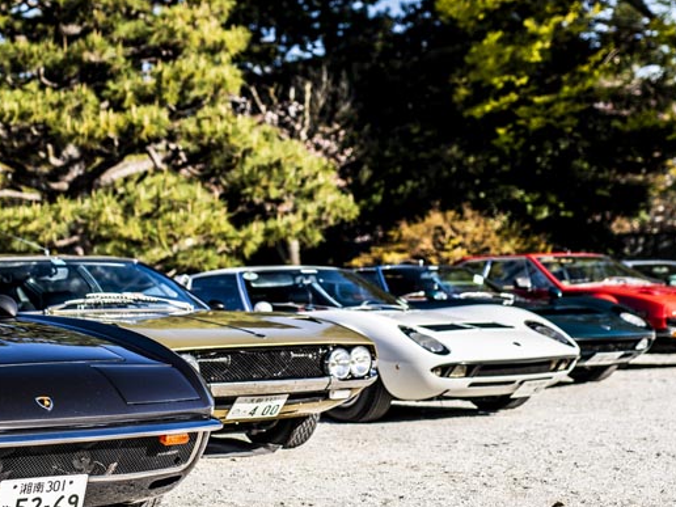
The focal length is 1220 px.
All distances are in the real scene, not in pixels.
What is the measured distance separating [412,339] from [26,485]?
4971 mm

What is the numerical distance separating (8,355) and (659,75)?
26927mm

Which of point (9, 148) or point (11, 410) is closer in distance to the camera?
point (11, 410)

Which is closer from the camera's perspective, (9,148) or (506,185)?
(9,148)

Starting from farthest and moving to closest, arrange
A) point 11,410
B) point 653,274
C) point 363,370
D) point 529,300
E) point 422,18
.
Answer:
point 422,18 → point 653,274 → point 529,300 → point 363,370 → point 11,410

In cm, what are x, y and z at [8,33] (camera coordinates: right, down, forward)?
(-637, -426, 2337)

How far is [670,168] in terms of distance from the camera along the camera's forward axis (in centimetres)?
3236

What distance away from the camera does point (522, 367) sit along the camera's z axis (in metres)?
9.26

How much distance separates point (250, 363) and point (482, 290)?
6.37 metres

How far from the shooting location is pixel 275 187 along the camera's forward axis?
73.4ft

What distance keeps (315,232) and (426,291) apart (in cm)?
1183

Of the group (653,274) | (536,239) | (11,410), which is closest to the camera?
(11,410)

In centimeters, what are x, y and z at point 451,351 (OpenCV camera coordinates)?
(82, 71, 892)

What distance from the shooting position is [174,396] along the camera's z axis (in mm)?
4853

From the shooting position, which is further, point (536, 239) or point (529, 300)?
point (536, 239)

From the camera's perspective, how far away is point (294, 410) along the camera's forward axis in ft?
24.1

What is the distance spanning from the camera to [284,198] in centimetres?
2298

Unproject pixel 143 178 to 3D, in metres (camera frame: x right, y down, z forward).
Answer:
(-3.54, -1.36, 22.10)

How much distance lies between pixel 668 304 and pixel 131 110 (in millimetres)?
11058

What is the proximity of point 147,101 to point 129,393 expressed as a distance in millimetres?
17495

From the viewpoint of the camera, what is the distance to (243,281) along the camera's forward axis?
9922 millimetres

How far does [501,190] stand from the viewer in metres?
30.3

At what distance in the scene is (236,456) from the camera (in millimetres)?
7532
